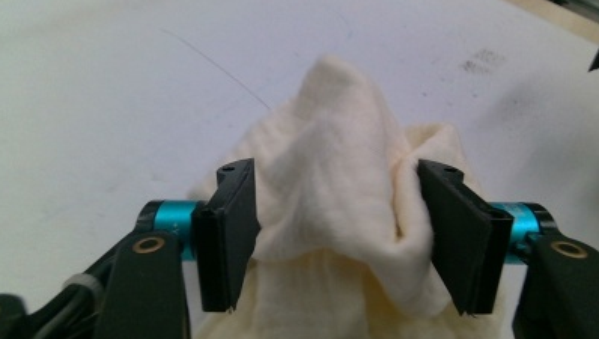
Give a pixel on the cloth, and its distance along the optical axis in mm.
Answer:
[339, 152], 97 mm

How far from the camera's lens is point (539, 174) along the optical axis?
8.32 inches

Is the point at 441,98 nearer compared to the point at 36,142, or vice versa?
the point at 36,142

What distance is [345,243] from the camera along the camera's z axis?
86 millimetres

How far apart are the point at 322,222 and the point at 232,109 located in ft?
0.46

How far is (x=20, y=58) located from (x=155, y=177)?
13.5cm

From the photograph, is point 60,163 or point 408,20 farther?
point 408,20

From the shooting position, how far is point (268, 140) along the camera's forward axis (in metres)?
0.17

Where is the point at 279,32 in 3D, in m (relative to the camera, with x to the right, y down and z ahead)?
(-0.017, -0.114, 0.270)

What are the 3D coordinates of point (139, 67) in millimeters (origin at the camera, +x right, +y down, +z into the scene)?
(-108, -69, 221)

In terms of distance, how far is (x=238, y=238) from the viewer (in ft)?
0.27

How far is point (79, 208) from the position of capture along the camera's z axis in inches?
6.14

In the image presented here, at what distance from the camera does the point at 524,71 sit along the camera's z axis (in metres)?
0.29

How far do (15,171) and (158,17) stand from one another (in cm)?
15.8

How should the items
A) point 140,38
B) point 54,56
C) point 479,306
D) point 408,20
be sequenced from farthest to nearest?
point 408,20 → point 140,38 → point 54,56 → point 479,306

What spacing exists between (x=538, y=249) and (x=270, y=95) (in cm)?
18.3

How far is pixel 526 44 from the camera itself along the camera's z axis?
0.32m

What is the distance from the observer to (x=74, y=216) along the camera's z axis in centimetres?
15.3
